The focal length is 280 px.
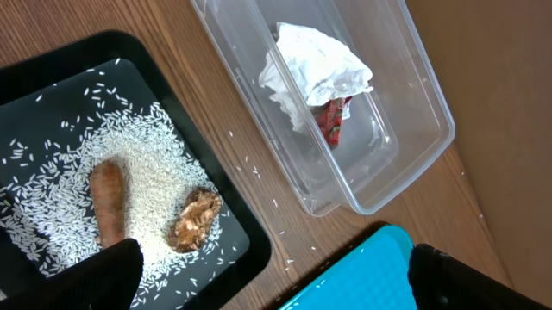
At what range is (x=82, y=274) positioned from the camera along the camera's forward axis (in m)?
0.07

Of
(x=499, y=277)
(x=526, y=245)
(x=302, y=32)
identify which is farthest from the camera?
(x=499, y=277)

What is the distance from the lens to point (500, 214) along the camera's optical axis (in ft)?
1.63

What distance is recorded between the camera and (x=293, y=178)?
354 mm

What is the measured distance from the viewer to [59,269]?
24.5 cm

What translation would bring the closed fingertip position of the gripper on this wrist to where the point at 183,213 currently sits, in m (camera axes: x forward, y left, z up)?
(0.183, 0.092, -0.024)

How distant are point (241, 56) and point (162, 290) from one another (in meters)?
0.27

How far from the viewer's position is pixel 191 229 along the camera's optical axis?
28.1 cm

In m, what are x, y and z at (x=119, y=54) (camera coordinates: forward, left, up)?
(0.274, 0.155, 0.100)

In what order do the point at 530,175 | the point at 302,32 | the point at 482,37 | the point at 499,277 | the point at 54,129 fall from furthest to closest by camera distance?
the point at 499,277 → the point at 530,175 → the point at 482,37 → the point at 302,32 → the point at 54,129

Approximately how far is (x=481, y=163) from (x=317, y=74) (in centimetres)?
35.7

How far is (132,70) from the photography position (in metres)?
0.28

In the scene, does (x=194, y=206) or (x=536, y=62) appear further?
(x=536, y=62)

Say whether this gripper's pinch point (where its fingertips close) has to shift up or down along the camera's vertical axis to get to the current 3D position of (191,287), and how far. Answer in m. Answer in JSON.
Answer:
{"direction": "down", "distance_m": 0.104}

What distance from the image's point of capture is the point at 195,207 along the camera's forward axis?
280 mm

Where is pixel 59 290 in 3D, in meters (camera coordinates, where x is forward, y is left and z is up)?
(0.061, 0.048, -0.030)

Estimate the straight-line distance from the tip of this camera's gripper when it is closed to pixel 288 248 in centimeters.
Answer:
26.4

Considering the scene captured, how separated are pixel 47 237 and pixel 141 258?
0.21 m

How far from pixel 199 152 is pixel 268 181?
9.0 centimetres

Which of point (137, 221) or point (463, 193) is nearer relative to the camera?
point (137, 221)

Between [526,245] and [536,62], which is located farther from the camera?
[526,245]

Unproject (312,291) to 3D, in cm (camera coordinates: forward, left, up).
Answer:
(35.4, -4.5, -17.3)

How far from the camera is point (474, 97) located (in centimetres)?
43.9

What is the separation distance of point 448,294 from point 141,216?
27.0 centimetres

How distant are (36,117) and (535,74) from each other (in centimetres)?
57.2

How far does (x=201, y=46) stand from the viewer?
31.8cm

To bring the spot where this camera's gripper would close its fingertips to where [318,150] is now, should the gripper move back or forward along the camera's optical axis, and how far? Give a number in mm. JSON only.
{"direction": "forward", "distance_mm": 173}
